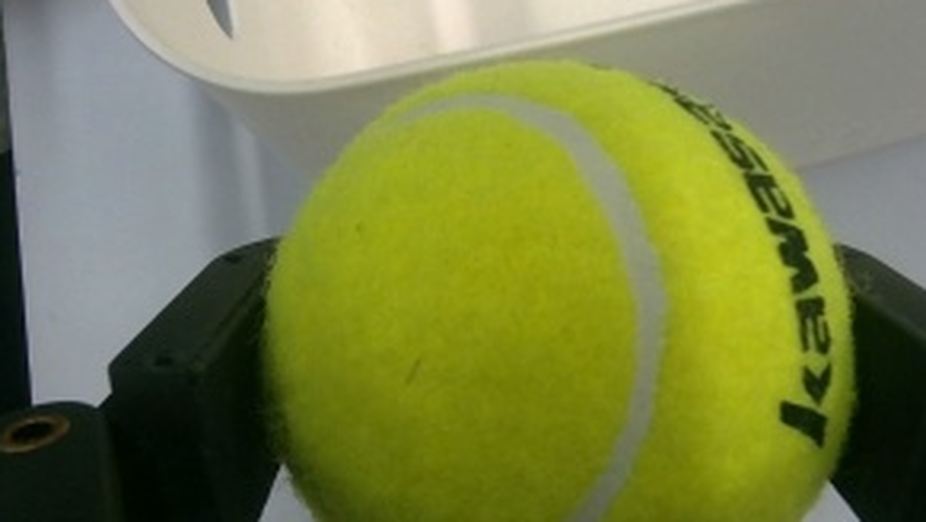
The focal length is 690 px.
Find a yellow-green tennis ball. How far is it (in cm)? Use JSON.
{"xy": [561, 351], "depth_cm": 6.6}
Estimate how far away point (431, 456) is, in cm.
6.9
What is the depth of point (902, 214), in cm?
24.0
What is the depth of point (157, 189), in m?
0.264
